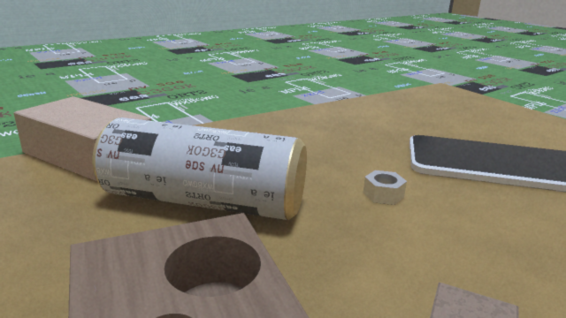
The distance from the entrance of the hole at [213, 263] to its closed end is 2.8 cm.
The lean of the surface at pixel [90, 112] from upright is 90 deg.
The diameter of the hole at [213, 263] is 4.3 cm.
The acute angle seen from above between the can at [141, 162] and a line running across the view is 13 deg.
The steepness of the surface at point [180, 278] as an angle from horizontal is 90 deg.
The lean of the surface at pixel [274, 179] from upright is 23 deg.
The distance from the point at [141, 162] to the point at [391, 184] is 17.6 cm.
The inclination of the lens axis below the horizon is 25 deg.
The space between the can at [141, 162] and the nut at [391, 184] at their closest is 4.6 cm.
